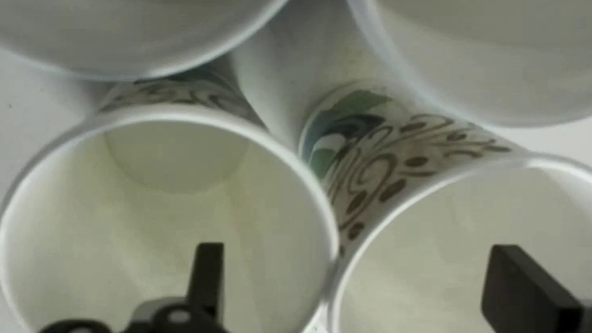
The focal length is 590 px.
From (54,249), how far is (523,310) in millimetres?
130

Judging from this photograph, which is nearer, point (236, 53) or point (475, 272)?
point (475, 272)

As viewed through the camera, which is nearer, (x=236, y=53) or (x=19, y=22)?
(x=19, y=22)

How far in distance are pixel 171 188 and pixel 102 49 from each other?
0.152 metres

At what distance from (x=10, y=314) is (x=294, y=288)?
183 millimetres

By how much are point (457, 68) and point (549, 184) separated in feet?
0.176

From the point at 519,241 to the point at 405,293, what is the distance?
1.76 inches

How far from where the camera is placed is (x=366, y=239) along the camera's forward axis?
0.150 meters

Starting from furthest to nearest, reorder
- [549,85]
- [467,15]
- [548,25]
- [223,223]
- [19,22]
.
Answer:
[223,223] → [467,15] → [548,25] → [549,85] → [19,22]

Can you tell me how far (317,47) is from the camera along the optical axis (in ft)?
0.831

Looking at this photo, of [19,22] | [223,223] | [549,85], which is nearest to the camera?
[19,22]

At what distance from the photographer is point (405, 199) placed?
15.0 cm

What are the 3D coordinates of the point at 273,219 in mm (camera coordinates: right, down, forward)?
(-8, 19, 207)

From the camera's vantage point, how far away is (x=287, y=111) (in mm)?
262

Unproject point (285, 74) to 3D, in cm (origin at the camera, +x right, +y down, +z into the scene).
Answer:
(-0.5, -3.9, 25.6)

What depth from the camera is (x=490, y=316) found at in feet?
0.529

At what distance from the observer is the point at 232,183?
260mm

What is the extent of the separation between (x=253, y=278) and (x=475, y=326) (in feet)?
0.258

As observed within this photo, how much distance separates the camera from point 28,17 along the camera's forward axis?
0.391 feet

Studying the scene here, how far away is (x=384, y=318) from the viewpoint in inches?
8.25

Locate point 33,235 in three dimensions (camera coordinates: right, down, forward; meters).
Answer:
(-0.074, 0.019, 0.158)

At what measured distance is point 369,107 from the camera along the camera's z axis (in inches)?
8.86

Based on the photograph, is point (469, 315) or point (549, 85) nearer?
point (549, 85)
